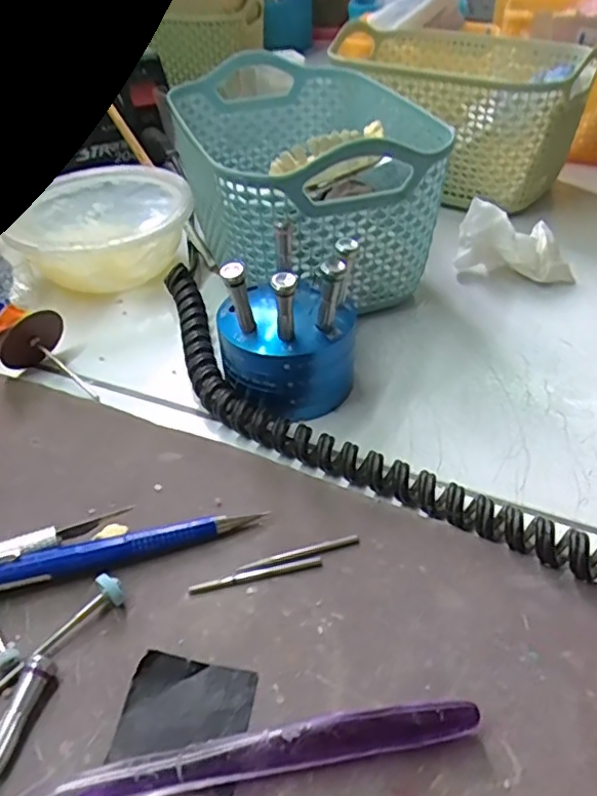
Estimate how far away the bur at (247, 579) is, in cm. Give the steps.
Endpoints: (188, 591), (322, 561)
Physical span ≈ 4.5 cm
Span in pixels = √((322 - 188)² + (591 - 561)²) = 137 px
Focal length ≈ 610 px
Distance from the camera = focal length · physical span / span in pixels = 610 · 4.5 / 137 = 20.0 cm
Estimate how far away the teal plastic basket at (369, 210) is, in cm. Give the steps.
Endpoints: (168, 100), (445, 178)
Physical span ≈ 16.0 cm
Span in pixels = √((445 - 168)² + (178 - 100)²) = 288 px
Distance from the camera = focal length · physical span / span in pixels = 610 · 16.0 / 288 = 33.9 cm
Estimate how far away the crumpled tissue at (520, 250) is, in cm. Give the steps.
Endpoints: (454, 262), (574, 277)
Physical span ≈ 6.7 cm
Span in pixels = √((574 - 454)² + (277 - 262)²) = 121 px
Distance from the camera = focal length · physical span / span in pixels = 610 · 6.7 / 121 = 33.8 cm
